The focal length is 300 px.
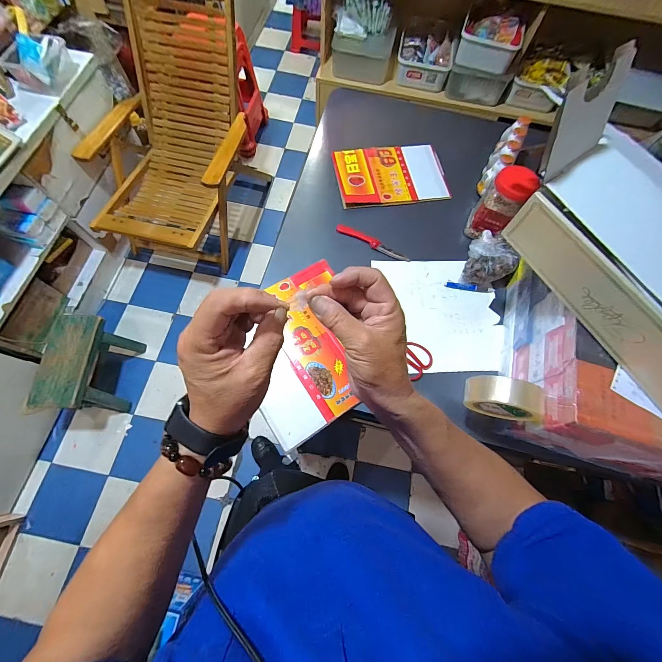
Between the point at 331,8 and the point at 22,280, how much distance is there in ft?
5.22

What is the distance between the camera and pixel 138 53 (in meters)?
1.28

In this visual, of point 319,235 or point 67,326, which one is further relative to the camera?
point 67,326

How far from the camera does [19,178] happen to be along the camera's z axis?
104.5cm

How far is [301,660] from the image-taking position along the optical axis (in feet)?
0.67

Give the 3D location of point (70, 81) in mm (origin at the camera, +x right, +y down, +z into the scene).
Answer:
(-986, -946, 1149)

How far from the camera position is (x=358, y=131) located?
4.176 feet

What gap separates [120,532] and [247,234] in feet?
5.43

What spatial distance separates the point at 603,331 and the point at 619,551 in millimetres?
351

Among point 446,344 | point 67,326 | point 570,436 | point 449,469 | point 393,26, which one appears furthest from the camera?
point 393,26

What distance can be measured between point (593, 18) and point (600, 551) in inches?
76.01

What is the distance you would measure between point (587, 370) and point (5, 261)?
1706 millimetres

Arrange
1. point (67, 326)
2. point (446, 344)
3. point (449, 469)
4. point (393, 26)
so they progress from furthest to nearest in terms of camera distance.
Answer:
1. point (393, 26)
2. point (67, 326)
3. point (446, 344)
4. point (449, 469)

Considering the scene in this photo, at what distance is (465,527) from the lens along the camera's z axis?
312mm

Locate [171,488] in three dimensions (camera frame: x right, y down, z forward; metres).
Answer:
(-0.123, 0.121, 0.233)

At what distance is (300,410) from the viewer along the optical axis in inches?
24.57

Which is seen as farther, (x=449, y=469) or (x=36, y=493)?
(x=36, y=493)

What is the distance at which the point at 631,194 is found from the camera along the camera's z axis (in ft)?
2.49

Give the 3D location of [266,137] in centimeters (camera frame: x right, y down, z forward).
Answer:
(-42.6, -128.1, 200.2)

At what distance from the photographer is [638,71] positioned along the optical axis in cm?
143.6

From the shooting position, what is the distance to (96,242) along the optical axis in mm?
1379

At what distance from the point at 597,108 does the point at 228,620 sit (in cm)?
71.1
